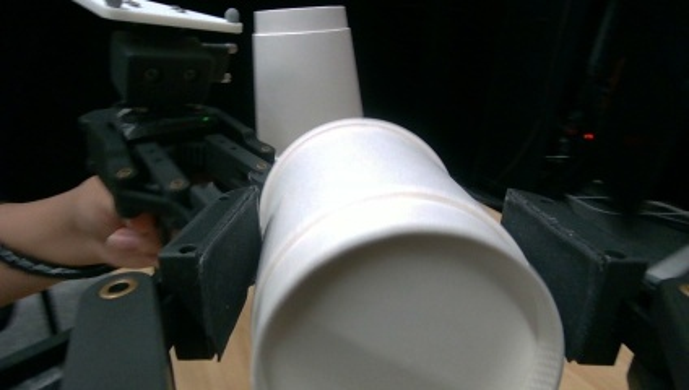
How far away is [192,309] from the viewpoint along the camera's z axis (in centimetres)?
6.8

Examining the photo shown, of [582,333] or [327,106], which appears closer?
[582,333]

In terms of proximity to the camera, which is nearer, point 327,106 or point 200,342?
point 200,342

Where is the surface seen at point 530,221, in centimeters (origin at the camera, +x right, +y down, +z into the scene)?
(4.6, 0.7, 8.6)

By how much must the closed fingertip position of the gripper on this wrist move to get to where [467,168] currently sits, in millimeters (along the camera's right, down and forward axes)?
(613, -140, 1669)

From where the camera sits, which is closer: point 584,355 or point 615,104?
point 584,355

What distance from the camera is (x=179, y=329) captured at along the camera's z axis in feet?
0.226

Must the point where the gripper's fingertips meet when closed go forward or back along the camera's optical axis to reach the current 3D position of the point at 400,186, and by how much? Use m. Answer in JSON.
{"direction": "back", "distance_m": 0.038}

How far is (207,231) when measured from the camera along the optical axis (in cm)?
7.4

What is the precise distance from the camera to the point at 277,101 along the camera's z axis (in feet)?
0.786

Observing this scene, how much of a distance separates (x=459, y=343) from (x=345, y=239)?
0.109 feet

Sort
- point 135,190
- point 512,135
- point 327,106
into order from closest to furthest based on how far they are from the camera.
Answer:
1. point 135,190
2. point 327,106
3. point 512,135

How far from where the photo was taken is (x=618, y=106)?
1730 mm

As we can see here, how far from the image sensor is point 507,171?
1.630 m

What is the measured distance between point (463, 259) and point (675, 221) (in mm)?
2302

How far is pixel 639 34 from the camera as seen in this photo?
1.572 m

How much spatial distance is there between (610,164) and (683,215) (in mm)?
402

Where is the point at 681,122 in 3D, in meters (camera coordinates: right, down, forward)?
(1.248, -0.266, 1.298)

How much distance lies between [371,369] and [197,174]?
6.29 inches

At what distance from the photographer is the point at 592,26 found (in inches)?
68.52

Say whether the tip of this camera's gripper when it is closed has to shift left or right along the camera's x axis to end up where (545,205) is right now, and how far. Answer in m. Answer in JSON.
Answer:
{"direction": "right", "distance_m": 0.042}

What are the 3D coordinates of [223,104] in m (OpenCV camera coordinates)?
(-0.423, -0.316, 1.239)

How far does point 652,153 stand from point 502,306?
1882 mm

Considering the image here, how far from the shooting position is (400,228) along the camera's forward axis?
6.2 cm

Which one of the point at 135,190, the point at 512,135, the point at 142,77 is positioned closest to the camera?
the point at 135,190

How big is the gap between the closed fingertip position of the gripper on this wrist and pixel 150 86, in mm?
151

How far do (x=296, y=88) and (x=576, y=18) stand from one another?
4.743ft
